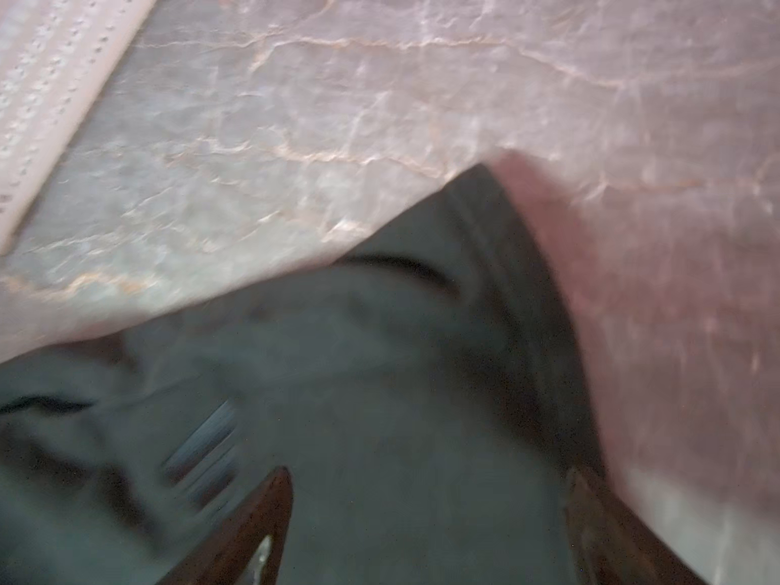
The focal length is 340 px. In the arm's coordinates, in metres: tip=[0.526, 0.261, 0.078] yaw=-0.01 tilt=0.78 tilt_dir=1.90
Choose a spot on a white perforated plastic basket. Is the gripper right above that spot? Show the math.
White perforated plastic basket: pixel (32, 55)
Spot straight below the gripper: (452, 459)
Gap right in the image ≈ -0.284 m
Gap up in the image ≈ 0.240 m
Image right, in the arm's axes = (cos(yaw), sin(yaw)) = (cos(-0.01), sin(-0.01)) = (1.000, -0.010)
Image up, in the arm's axes = (-sin(yaw), cos(yaw)) = (0.010, 1.000)
Move = gap right × image right + gap up × image up = -0.284 × (1.000, -0.010) + 0.240 × (0.010, 1.000) = (-0.282, 0.243) m
Goal = tip + move = (0.526, 0.261) + (-0.282, 0.243) = (0.244, 0.504) m
Distance to move = √((-0.282)² + 0.243²) = 0.372 m
Lined up (within 0.02 m)? 0.372 ≥ 0.02, so no
